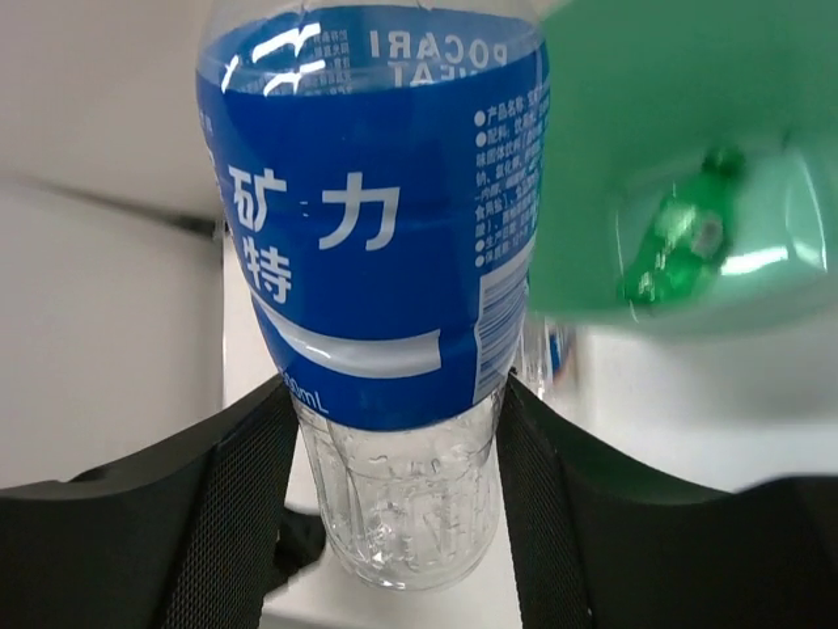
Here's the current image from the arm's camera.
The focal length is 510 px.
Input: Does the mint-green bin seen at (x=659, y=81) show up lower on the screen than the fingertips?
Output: No.
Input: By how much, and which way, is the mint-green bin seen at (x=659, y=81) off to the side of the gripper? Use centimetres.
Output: My estimate is 19.0 centimetres right.
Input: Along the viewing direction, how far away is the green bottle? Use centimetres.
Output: Maybe 45.9 centimetres.
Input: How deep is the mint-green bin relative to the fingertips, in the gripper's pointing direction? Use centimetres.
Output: The mint-green bin: 31.4 centimetres.
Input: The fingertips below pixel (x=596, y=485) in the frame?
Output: No.
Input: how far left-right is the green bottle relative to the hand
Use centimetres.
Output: About 24.4 centimetres right, I think.
